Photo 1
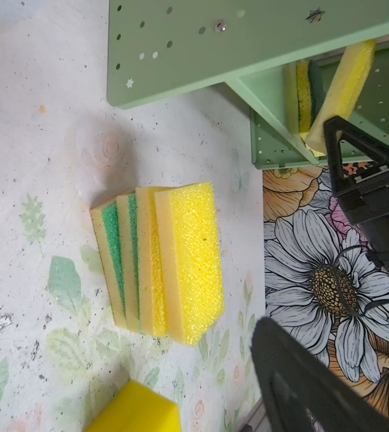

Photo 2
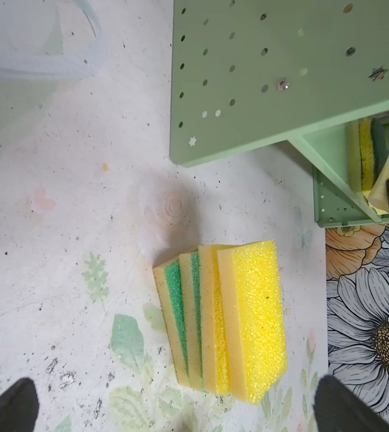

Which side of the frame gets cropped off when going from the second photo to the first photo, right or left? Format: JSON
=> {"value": "left"}
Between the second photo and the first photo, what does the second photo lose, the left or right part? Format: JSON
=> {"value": "right"}
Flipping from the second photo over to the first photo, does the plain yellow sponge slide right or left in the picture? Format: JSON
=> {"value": "left"}
